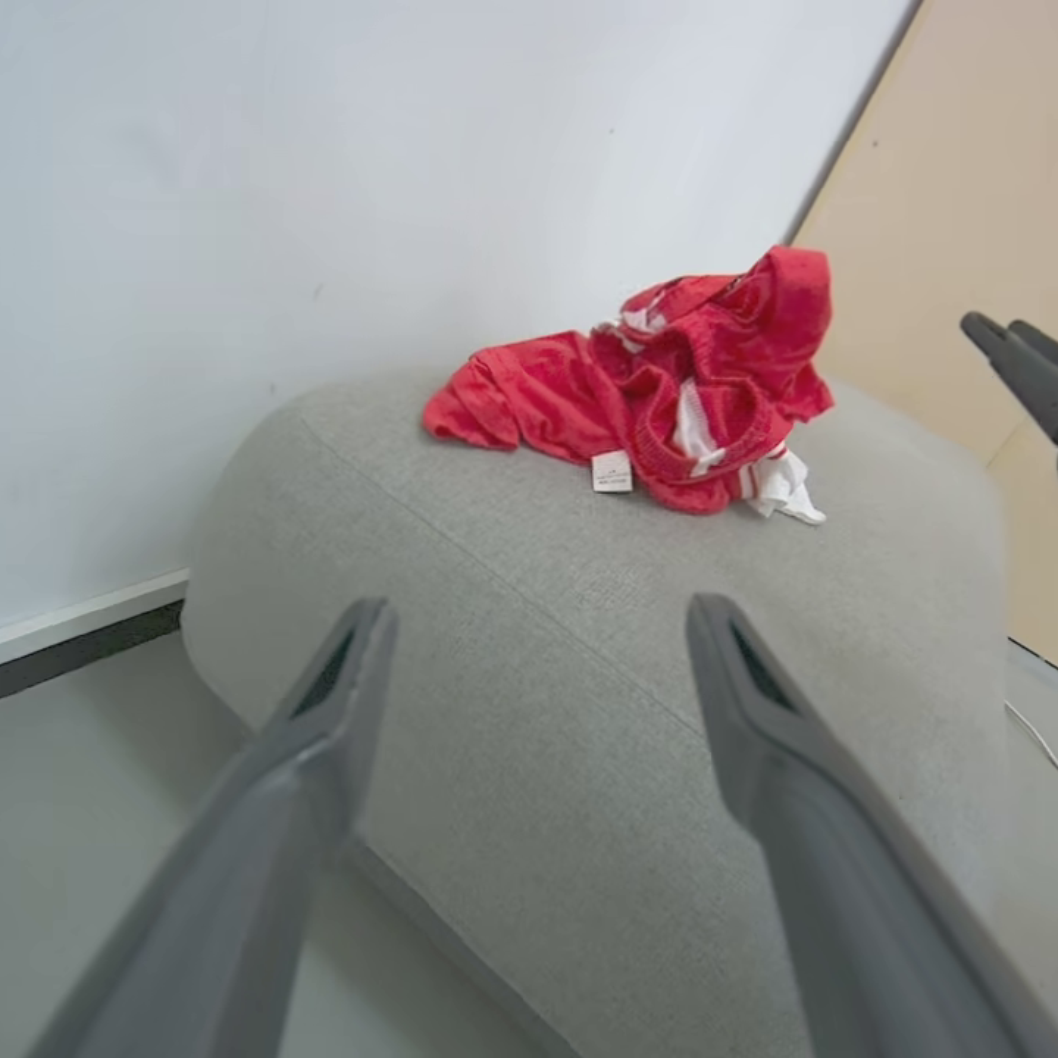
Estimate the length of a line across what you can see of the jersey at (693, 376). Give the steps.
Actual size ≈ 25.5 cm
Edges: (470, 358), (829, 388)
Apparent size = sqrt((829 - 470)^2 + (388 - 358)^2) = 360 px
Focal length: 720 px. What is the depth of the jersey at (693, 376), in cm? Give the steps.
Depth = focal length * actual size / apparent size = 720 * 25.5 / 360 = 51.0 cm
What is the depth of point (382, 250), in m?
0.647
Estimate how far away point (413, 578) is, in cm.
42.8
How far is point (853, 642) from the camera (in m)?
0.446
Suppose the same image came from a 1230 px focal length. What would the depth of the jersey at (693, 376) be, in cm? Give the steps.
Depth = focal length * actual size / apparent size = 1230 * 25.5 / 360 = 87.1 cm
